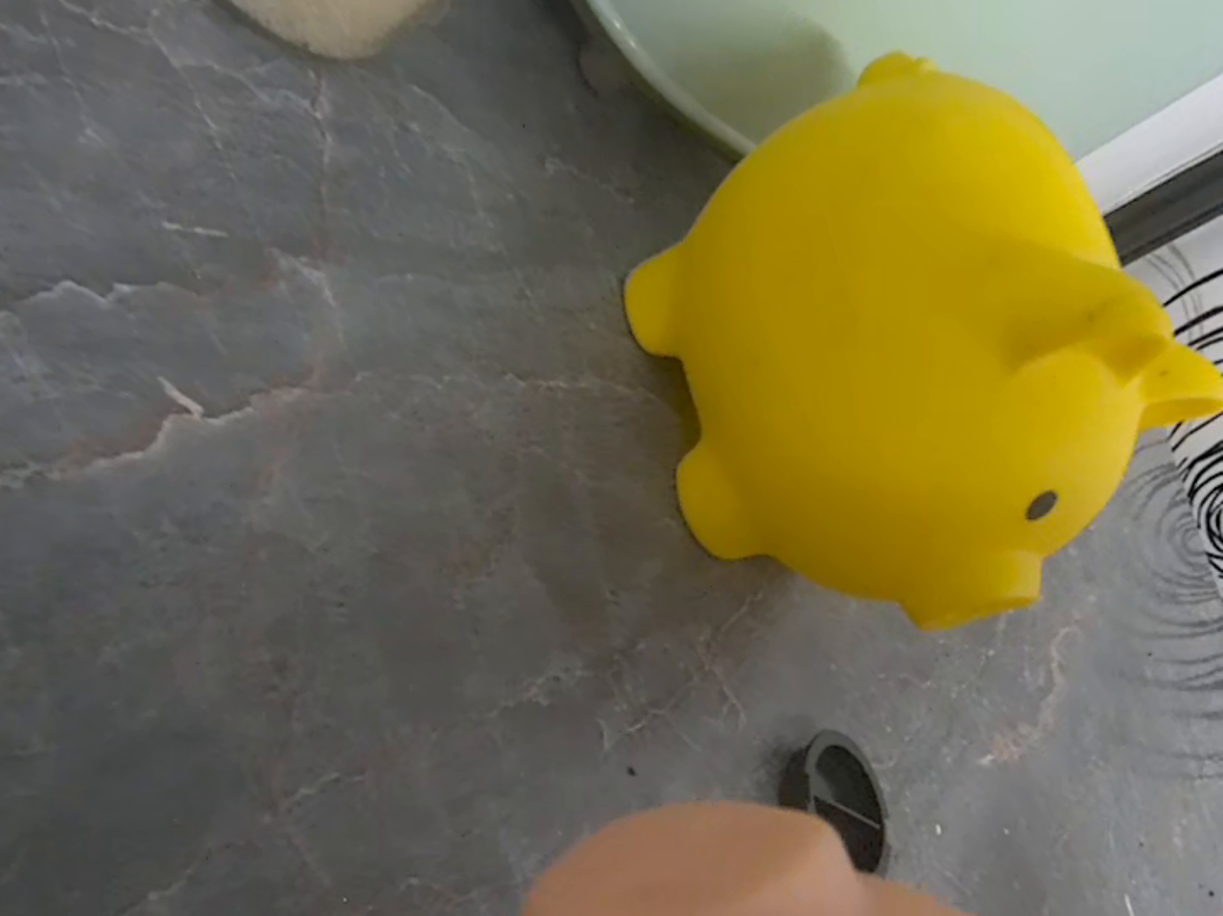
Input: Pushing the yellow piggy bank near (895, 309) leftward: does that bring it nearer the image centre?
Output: yes
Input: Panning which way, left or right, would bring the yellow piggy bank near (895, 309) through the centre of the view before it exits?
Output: right
